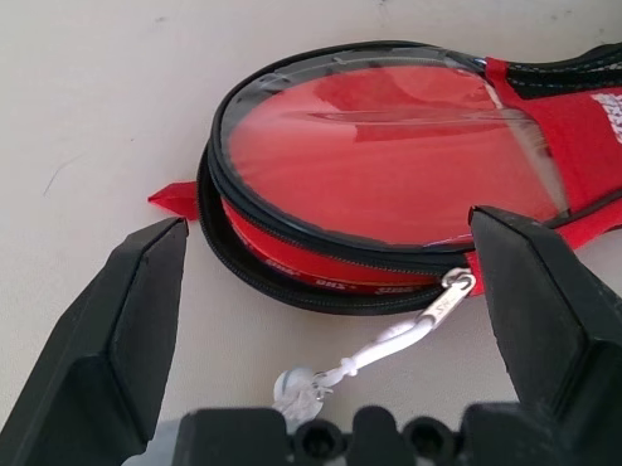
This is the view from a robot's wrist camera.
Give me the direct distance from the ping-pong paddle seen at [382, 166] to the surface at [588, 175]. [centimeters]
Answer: 9.6
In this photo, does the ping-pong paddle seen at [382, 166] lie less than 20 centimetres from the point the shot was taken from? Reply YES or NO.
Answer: NO
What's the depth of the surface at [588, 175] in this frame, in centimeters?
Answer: 23.5
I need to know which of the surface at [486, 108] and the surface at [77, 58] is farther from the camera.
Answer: surface at [77, 58]
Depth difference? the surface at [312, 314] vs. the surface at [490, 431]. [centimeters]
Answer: 15.9
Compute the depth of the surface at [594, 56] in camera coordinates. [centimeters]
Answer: 29.5
